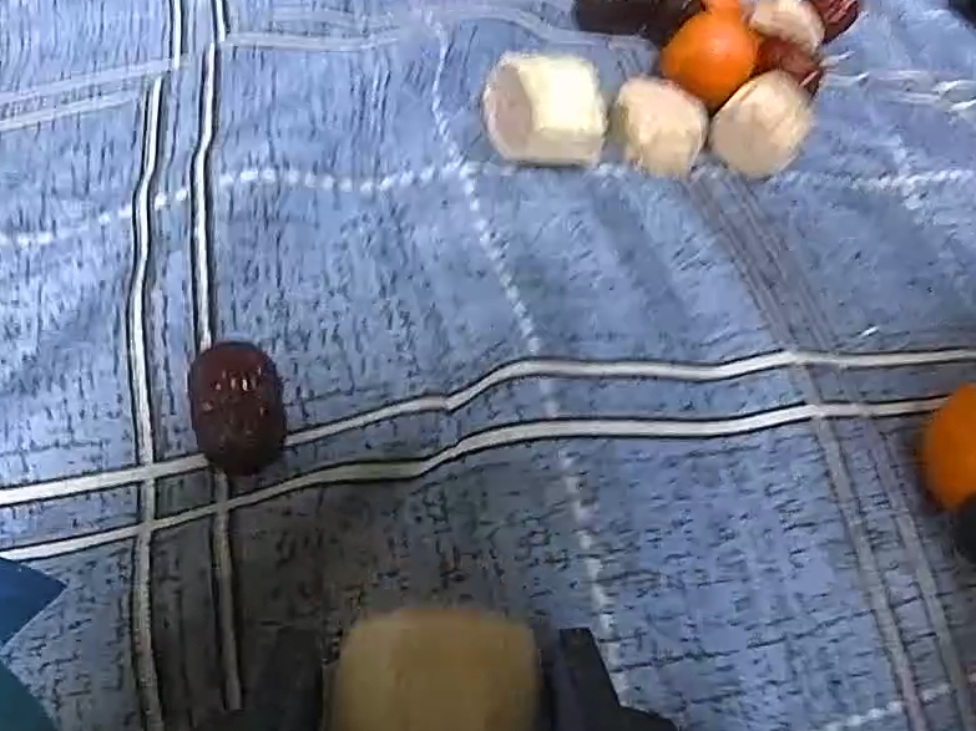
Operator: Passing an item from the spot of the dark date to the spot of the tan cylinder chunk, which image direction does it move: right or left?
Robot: right
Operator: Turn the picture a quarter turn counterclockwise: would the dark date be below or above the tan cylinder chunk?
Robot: below
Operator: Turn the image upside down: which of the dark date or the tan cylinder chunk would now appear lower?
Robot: the dark date
